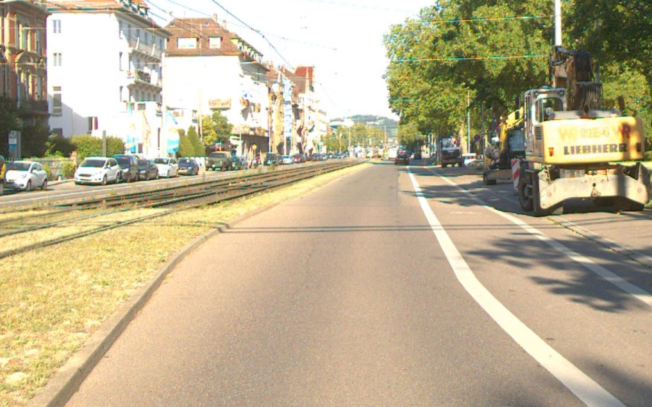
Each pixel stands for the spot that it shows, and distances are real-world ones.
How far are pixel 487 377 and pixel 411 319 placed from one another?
274cm

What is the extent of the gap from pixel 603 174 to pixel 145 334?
18588 mm

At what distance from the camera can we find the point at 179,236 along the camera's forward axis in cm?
1894

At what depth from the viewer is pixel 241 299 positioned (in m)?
11.5

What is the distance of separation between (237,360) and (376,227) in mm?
14821

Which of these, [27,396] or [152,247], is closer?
[27,396]

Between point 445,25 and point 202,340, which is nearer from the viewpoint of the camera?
point 202,340

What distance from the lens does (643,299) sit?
1166 centimetres

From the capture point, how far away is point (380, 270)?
14.3 metres

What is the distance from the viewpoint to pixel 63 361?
731 centimetres

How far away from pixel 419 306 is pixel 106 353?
3.88 m

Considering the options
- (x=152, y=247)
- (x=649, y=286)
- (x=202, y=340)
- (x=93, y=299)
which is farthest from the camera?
(x=152, y=247)

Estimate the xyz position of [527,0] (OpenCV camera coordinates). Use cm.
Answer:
(1126, -1084, 5698)

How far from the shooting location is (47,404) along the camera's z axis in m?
6.14

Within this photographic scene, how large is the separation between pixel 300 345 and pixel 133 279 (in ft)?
13.5

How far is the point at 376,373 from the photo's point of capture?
24.5 feet

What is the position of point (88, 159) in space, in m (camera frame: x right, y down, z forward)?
(-17.56, -3.10, 78.15)

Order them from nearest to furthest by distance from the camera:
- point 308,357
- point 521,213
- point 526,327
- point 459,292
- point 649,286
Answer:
point 308,357 → point 526,327 → point 459,292 → point 649,286 → point 521,213

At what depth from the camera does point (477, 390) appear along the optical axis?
273 inches

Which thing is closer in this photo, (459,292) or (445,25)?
(459,292)

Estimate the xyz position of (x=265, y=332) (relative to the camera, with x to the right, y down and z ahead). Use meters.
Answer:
(-0.53, 1.11, 9.41)

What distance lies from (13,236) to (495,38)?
41359 millimetres

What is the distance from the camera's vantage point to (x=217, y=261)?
15.8 metres
